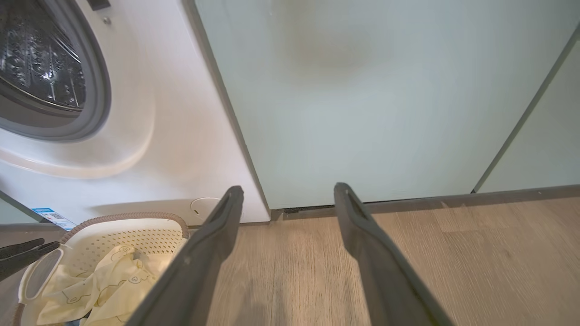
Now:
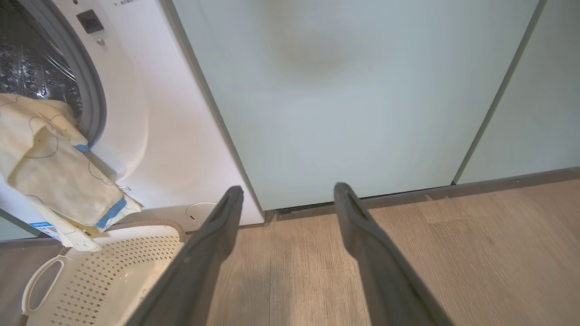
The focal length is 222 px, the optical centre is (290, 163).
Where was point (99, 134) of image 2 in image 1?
[103, 122]
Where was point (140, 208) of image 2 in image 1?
[143, 199]
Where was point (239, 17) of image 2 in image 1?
out of view
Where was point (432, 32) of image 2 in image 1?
[472, 25]
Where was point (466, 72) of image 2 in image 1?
[504, 72]
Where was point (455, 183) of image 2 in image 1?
[475, 191]
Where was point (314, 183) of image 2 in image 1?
[326, 183]
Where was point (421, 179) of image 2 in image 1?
[440, 186]
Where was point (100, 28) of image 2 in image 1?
[107, 5]
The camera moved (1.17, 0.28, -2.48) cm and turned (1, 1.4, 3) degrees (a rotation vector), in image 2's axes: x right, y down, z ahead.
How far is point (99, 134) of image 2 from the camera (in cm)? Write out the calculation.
Same point in image 1: (103, 122)
Lens distortion: too large to triangulate
Depth ≈ 36.3 cm
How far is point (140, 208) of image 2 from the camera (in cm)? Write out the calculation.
Same point in image 1: (143, 199)
Lens distortion: small
Corrected for the turn = (143, 199) rotated by (-1, -1.4, -3) degrees = (137, 212)
Parallax in y = 212 - 208 = 4 px, too small to triangulate
Depth ≈ 48.0 cm
